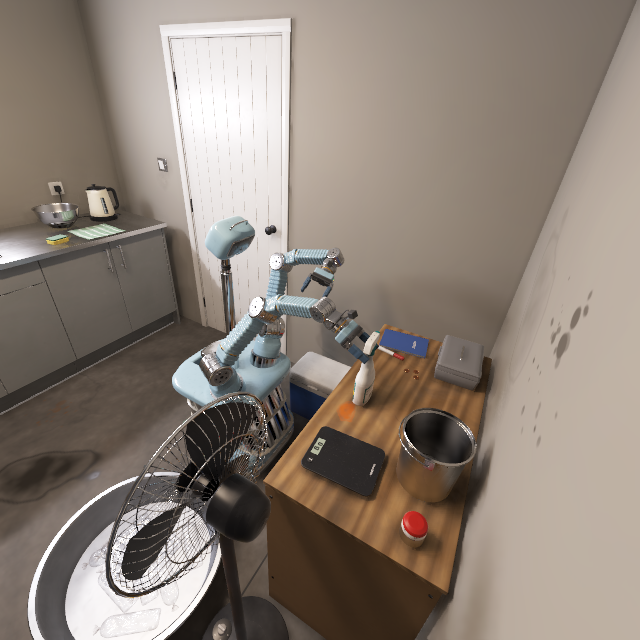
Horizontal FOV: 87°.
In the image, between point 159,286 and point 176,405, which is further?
point 159,286

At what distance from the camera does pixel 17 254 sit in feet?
6.053

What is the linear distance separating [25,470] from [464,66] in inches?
110.55

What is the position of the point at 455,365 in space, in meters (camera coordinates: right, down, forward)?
(0.536, 0.180, 1.327)

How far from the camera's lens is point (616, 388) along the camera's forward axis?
354 millimetres

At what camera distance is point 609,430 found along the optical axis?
0.339 metres

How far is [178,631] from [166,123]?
106.20 inches

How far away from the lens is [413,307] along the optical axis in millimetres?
1926

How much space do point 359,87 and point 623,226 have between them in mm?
1461

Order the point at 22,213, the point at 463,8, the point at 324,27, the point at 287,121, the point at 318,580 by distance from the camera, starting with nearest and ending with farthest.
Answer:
the point at 318,580
the point at 463,8
the point at 324,27
the point at 287,121
the point at 22,213

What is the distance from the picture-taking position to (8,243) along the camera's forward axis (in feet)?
6.461

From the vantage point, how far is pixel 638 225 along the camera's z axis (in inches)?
17.51

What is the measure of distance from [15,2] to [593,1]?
2.875 m

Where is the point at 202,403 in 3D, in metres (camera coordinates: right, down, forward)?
(-0.544, 0.386, 1.551)

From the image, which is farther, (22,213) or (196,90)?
(22,213)

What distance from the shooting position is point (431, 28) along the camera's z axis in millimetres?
1355

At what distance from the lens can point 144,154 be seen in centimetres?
244.9

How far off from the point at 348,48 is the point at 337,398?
155.5 cm

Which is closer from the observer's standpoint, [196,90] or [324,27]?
[324,27]

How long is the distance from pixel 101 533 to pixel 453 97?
8.051 feet

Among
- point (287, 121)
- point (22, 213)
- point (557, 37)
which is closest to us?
point (557, 37)

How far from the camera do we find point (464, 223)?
63.20 inches

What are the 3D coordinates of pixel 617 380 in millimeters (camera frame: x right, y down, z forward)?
(318, 65, 358)
